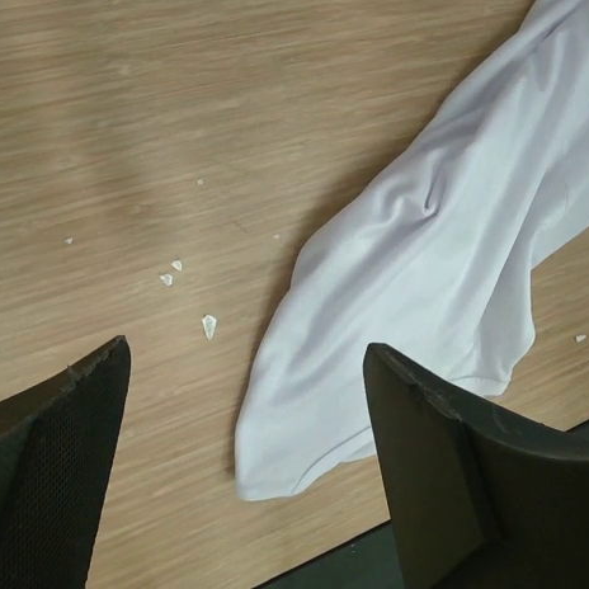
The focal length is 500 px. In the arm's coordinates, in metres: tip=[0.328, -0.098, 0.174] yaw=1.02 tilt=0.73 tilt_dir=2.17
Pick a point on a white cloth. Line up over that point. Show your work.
White cloth: at (532, 150)
Spot straight below the gripper: (160, 260)
Offset right in the picture ≈ 0.247 m
Offset up in the picture ≈ 0.067 m
Picture right, in the arm's axes = (cos(yaw), sin(yaw)) = (cos(1.02), sin(1.02)) = (0.523, 0.852)
Picture up, in the arm's axes = (-sin(yaw), cos(yaw)) = (-0.852, 0.523)
Move = offset right · picture right + offset up · picture up = 0.247 · (0.523, 0.852) + 0.067 · (-0.852, 0.523) = (0.072, 0.245) m
New position = tip + move = (0.328, -0.098) + (0.072, 0.245) = (0.400, 0.147) m
Length of the move = √(0.072² + 0.245²) = 0.255 m
Already lined up (within 0.02 m)? 0.255 ≥ 0.02, so no
